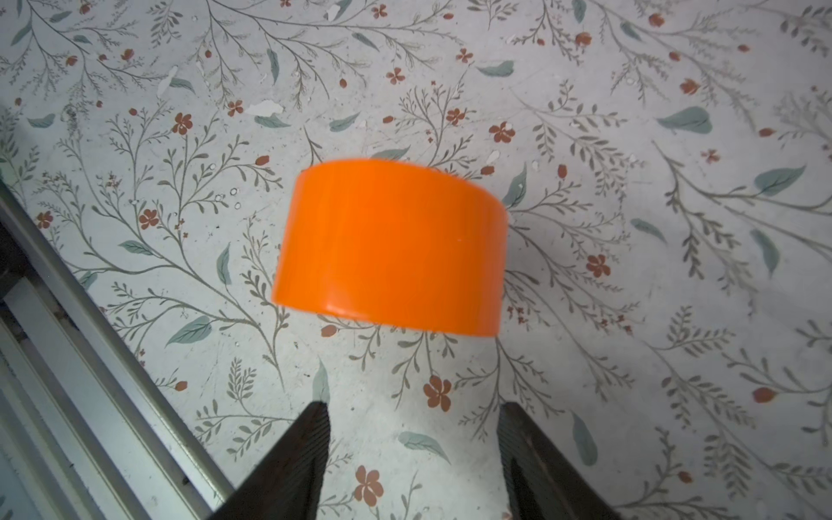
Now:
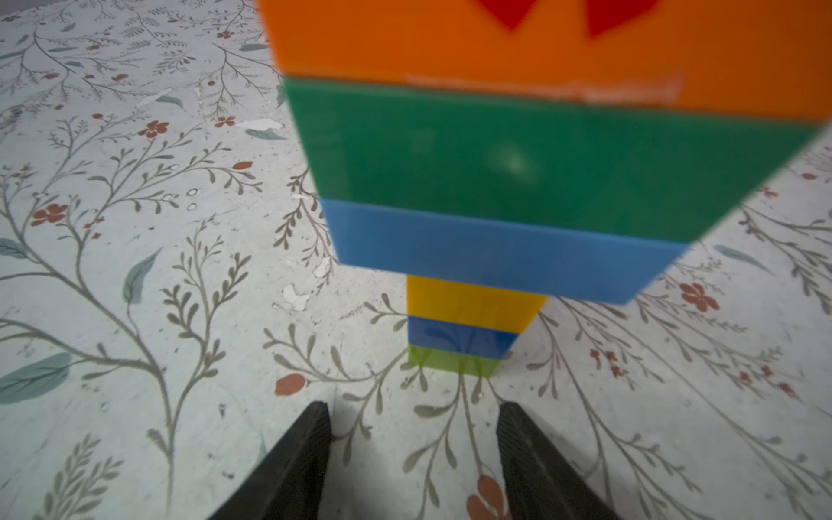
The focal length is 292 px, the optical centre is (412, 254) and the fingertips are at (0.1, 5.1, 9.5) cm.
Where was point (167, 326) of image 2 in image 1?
[252, 298]
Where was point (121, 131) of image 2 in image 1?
[158, 128]
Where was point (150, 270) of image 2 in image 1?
[229, 260]
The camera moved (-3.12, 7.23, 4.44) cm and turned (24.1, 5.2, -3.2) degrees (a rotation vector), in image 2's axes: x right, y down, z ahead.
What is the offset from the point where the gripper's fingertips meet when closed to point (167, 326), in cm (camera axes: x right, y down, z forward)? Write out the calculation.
In image 1: (252, 298)
Lens distortion: small
Without the rotation = (252, 298) rotated by (-24.1, -5.2, 3.2) degrees = (176, 436)
Parallax in y = 436 - 326 = 110 px
Pixels from centre = 436 - 254 = 182 px
Depth = (focal length × move down - pixels from centre × move ahead) / parallax = (292 × 7.23 - 182 × 4.44) / 110 = (2111.16 - 808.08) / 110 = 1303.08 / 110 = 11.8 cm
Right of the camera ≈ -9.9 cm
Down from the camera ≈ 2.7 cm
Offset = (right, down, depth) - fingertips = (-9.9, 2.7, 11.8) - (0.1, 5.1, 9.5) = (-10.0, -2.4, 2.3) cm
Between the fingers? no
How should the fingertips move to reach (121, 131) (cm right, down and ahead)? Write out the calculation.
In image 1: (158, 128)
Lens distortion: small
Without the rotation = (158, 128) rotated by (-24.1, -5.2, 3.2) degrees = (140, 239)
Parallax in y = 239 - 131 = 108 px
Pixels from centre = 239 - 254 = -15 px
Depth = (focal length × move down - pixels from centre × move ahead) / parallax = (292 × 7.23 - (-15) × 4.44) / 108 = (2111.16 - (-66.6)) / 108 = 2177.76 / 108 = 20.2 cm
Right of the camera ≈ -20.3 cm
Down from the camera ≈ -8.0 cm
Offset = (right, down, depth) - fingertips = (-20.3, -8.0, 20.2) - (0.1, 5.1, 9.5) = (-20.4, -13.1, 10.7) cm
Between the fingers? no
